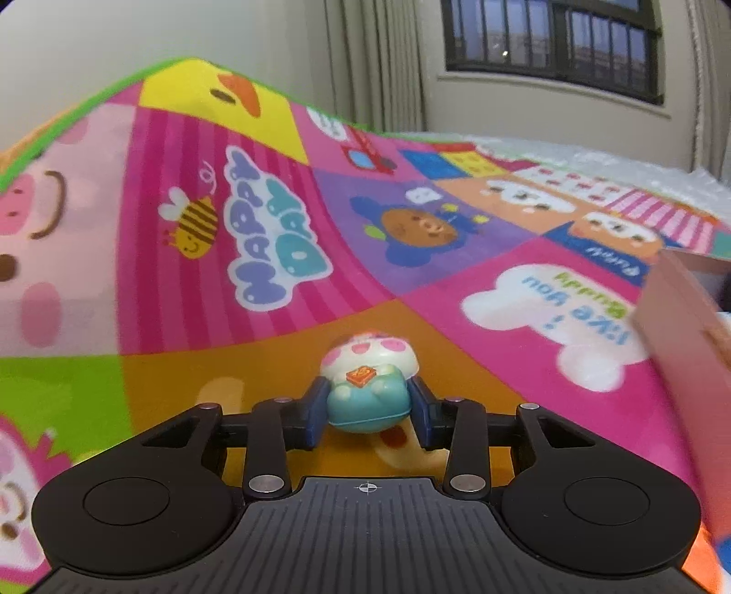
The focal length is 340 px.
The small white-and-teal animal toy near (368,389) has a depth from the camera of 0.136 m.
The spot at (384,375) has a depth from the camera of 0.142 m.
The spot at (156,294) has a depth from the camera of 0.166 m.
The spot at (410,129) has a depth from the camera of 1.634 m.
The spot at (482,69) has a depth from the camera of 1.475 m.
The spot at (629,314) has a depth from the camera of 0.219 m.
